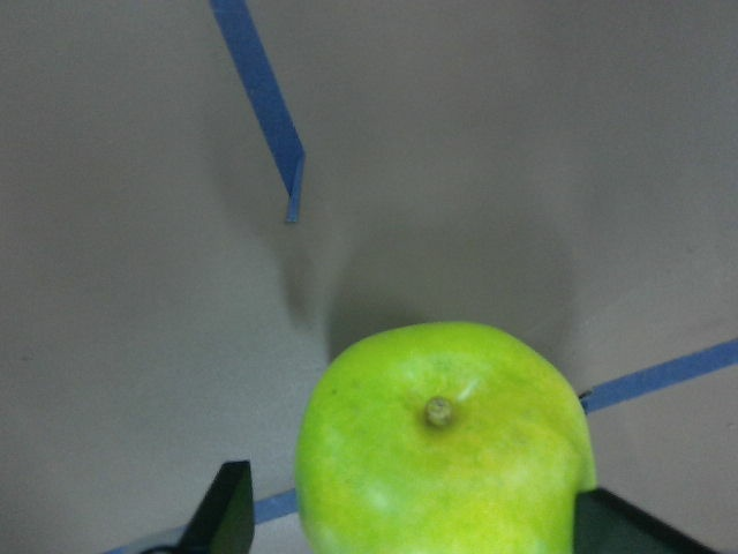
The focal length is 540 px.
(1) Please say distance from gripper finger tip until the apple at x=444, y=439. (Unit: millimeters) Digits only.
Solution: 33
